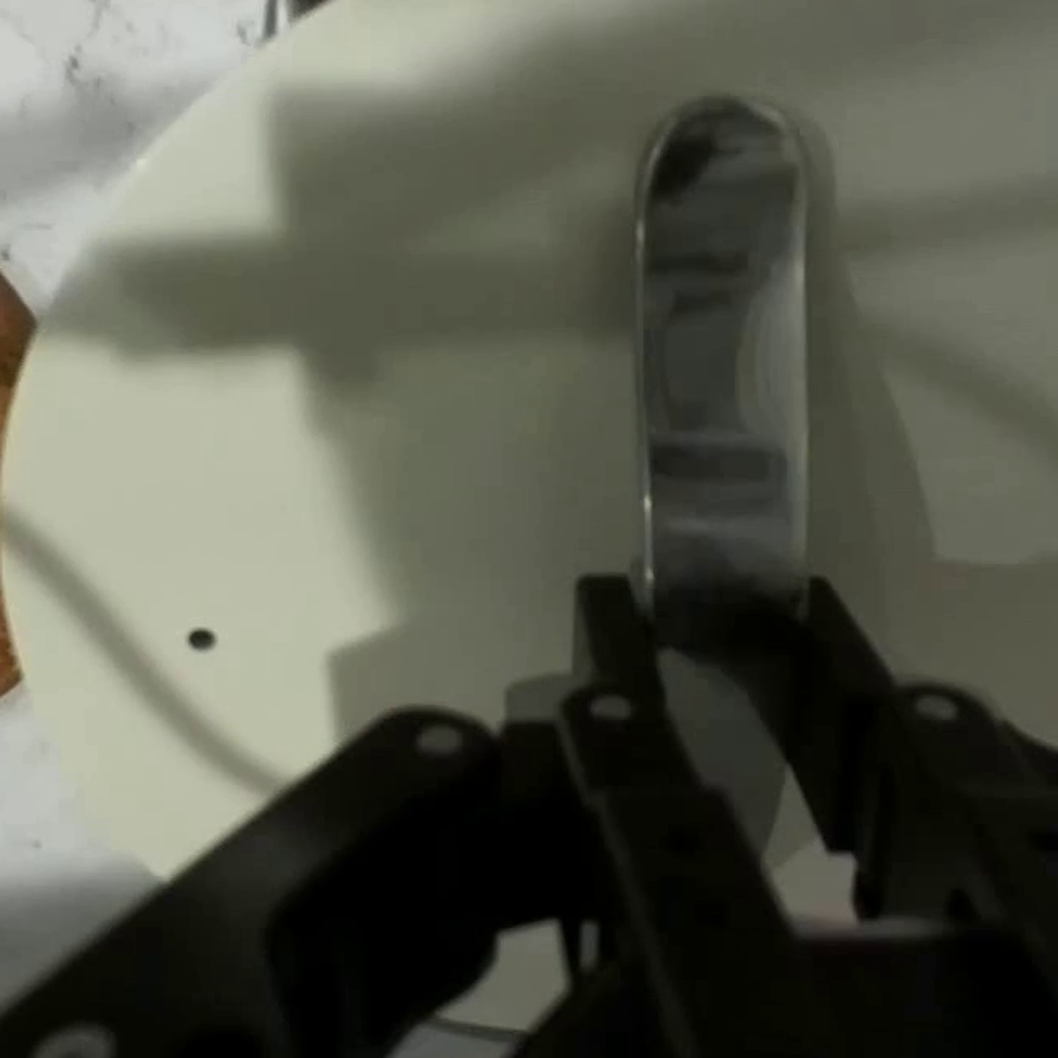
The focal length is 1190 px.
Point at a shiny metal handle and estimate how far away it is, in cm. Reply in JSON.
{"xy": [724, 173], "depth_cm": 14.5}
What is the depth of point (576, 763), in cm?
11.7
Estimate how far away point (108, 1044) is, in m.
0.08
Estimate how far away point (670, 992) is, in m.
0.08
